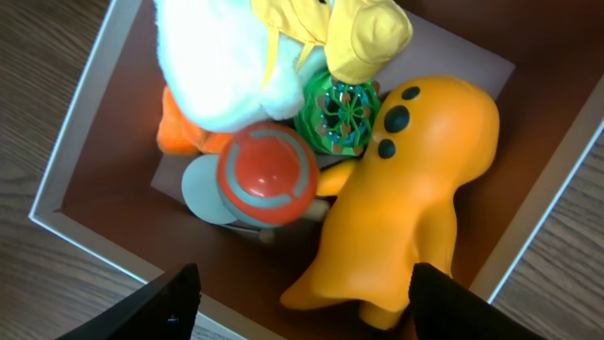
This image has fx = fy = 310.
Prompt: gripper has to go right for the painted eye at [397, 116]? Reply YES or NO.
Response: YES

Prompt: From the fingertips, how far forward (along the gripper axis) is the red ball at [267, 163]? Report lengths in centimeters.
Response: The red ball at [267, 163] is 6.7 cm ahead.

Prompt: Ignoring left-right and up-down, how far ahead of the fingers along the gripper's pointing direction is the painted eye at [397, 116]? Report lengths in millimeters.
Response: 73 mm from the fingertips.

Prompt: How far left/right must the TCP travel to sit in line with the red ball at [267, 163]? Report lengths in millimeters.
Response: Probably 16 mm to the left.

